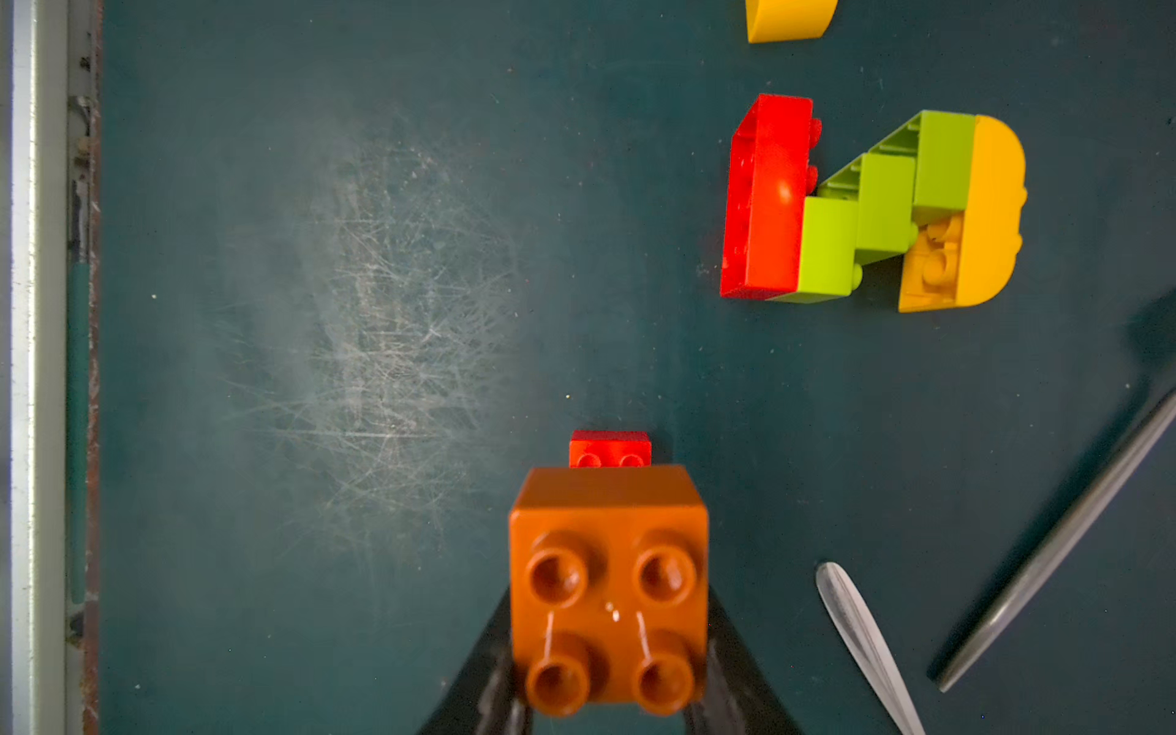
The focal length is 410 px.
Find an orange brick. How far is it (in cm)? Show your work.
Pixel: (606, 529)
Edge pixels: (511, 591), (708, 590)
Span in pixels = √((708 − 511)² + (591 − 590)²) = 197 px
Physical span ≈ 3.2 cm
Depth = focal length × physical span ÷ span in pixels = 410 × 3.2 ÷ 197 = 6.7 cm
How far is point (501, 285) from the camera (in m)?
0.178
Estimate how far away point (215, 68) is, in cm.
17.4
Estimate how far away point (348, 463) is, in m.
0.177
